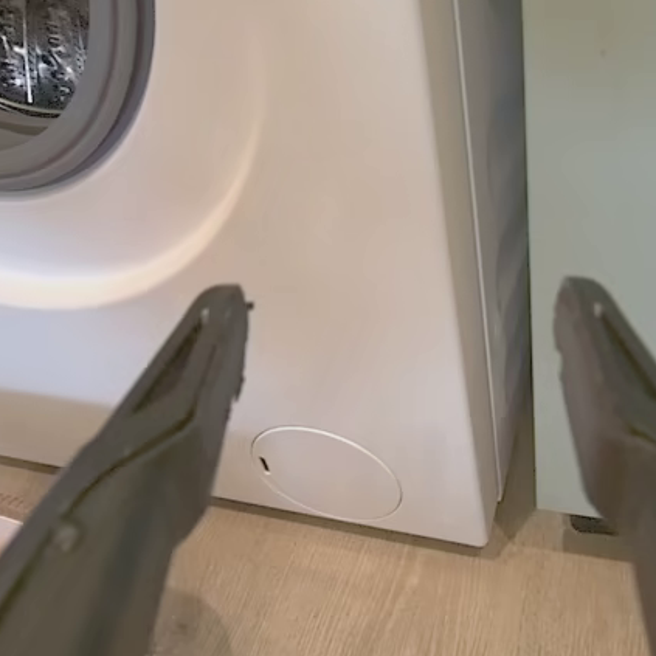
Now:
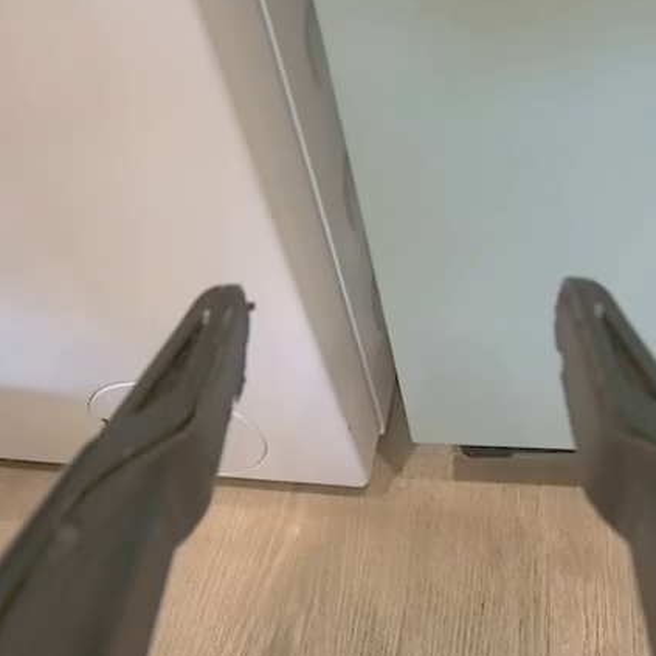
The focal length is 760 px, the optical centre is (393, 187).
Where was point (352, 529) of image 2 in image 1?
[467, 586]
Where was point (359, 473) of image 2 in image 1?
[480, 534]
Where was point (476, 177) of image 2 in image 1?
[632, 279]
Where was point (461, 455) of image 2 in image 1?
[571, 528]
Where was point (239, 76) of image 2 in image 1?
[450, 183]
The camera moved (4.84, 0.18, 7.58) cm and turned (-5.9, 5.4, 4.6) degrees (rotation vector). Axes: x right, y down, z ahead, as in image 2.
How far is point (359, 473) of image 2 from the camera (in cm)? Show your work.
Same point in image 1: (480, 534)
Lens distortion: small
Corrected for the turn = (480, 534) rotated by (5.9, -5.4, -4.6) degrees = (429, 436)
Parallax in x = 429 - 359 = 70 px
Pixels from centre = 429 - 393 = 36 px
Depth = (focal length * move right - pixels from centre * move ahead) / parallax = (760 * 4.84 - 36 * 7.58) / 70 = (3678.4 - 272.88) / 70 = 3405.52 / 70 = 48.7 cm
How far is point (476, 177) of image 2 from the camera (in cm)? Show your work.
Same point in image 1: (632, 279)
Lens distortion: small
Corrected for the turn = (632, 279) rotated by (5.9, -5.4, -4.6) degrees = (557, 183)
Parallax in x = 557 - 476 = 81 px
Pixels from centre = 557 - 393 = 164 px
Depth = (focal length * move right - pixels from centre * move ahead) / parallax = (760 * 4.84 - 164 * 7.58) / 81 = (3678.4 - 1243.12) / 81 = 2435.28 / 81 = 30.1 cm
